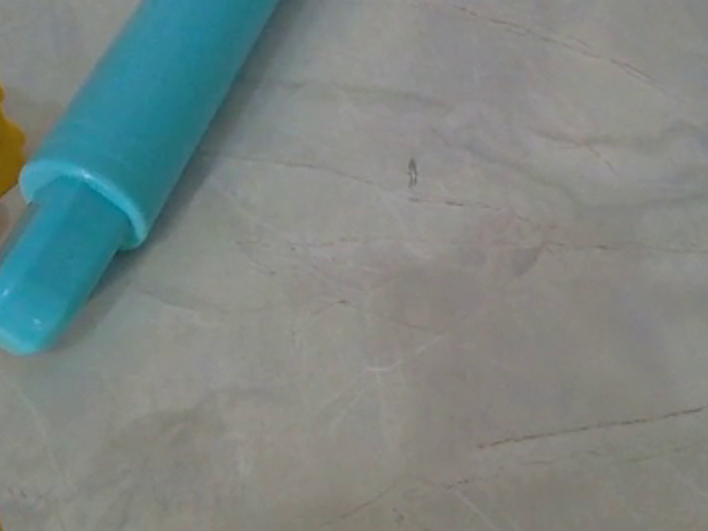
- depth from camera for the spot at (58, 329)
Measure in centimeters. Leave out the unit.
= 17
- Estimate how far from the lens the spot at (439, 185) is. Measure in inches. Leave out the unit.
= 8
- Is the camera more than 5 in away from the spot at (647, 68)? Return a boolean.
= true
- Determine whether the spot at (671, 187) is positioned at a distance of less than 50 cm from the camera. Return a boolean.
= true
